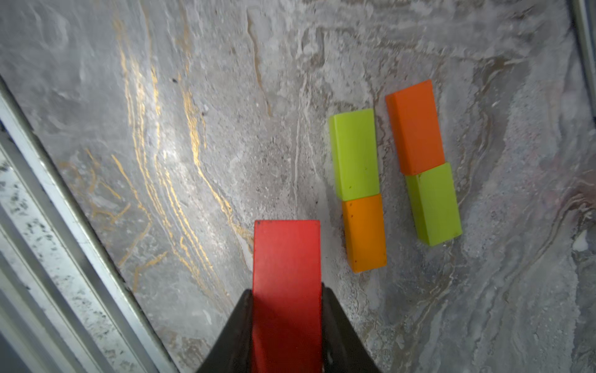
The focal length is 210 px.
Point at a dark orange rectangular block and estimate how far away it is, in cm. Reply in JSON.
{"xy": [410, 104], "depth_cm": 15.4}
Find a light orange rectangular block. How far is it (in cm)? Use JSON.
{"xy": [363, 210], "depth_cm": 16.2}
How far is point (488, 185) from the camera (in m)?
0.19
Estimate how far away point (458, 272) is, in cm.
20.1
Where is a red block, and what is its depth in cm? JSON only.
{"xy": [286, 272], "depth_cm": 7.8}
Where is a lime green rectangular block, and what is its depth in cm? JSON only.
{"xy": [350, 126], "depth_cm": 15.1}
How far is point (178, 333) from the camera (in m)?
0.17
